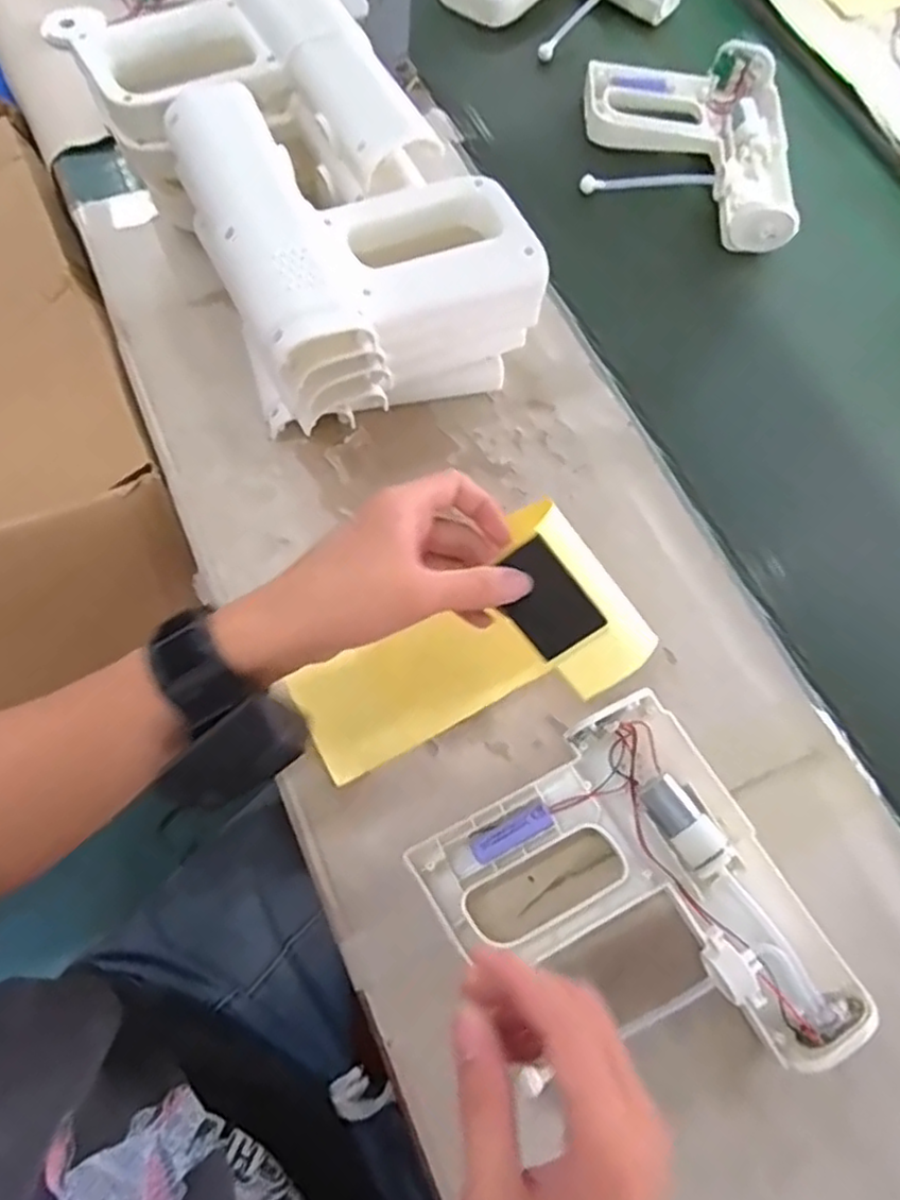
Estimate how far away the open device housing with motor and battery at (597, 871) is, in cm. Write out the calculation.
Edges: (569, 730), (818, 1071)
Actual size ≈ 23.9 cm
Size in pixels = sqrt((818 - 569)^2 + (1071 - 730)^2) = 422 px
Focal length ≈ 730 px
Distance = focal length * actual size / size in pixels = 730 * 23.9 / 422 = 41.3 cm
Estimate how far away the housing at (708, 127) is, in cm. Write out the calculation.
Edges: (586, 138), (788, 138)
Actual size ≈ 18.6 cm
Size in pixels = 788 - 586 = 202 px
Distance = focal length * actual size / size in pixels = 730 * 18.6 / 202 = 67.2 cm
